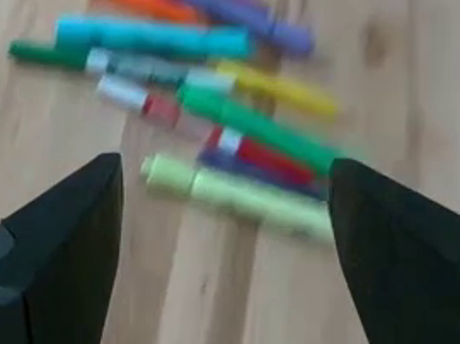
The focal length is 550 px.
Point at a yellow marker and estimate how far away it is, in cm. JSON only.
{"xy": [288, 91], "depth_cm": 34.8}
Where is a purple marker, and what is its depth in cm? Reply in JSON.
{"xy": [292, 36], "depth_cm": 36.3}
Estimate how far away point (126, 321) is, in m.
0.282
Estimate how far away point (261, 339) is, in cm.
28.9
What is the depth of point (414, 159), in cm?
35.2
